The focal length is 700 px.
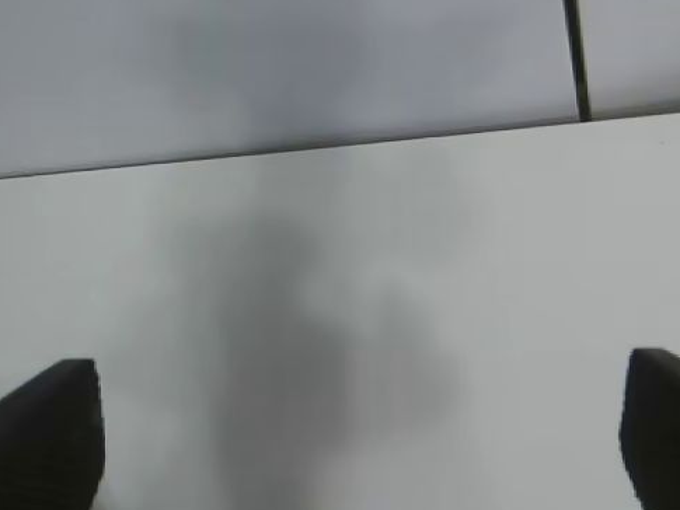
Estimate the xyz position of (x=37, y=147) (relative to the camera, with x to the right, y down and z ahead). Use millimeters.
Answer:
(-215, -77, 500)

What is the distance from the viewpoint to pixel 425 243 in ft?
1.308

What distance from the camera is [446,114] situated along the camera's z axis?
42.0 cm

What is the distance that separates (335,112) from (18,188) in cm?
24.2

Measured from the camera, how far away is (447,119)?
1.399 ft

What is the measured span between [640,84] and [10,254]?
41.3cm

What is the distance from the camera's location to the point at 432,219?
1.320ft

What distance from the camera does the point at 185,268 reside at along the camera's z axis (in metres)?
0.439

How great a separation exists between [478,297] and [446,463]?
86 millimetres

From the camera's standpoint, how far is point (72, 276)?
462mm

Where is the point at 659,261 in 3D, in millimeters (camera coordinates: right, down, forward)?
(163, 3, 360)

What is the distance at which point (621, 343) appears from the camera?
35.2 cm

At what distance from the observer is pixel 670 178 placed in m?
0.372

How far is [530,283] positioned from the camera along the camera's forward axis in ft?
1.229

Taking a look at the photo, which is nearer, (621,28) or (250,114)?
(621,28)

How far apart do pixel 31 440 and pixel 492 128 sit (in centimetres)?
37.3

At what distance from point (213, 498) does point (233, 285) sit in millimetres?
118

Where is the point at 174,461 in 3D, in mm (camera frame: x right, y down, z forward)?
(-91, 114, 398)

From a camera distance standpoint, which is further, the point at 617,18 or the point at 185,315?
the point at 185,315

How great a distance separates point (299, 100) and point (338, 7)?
78mm
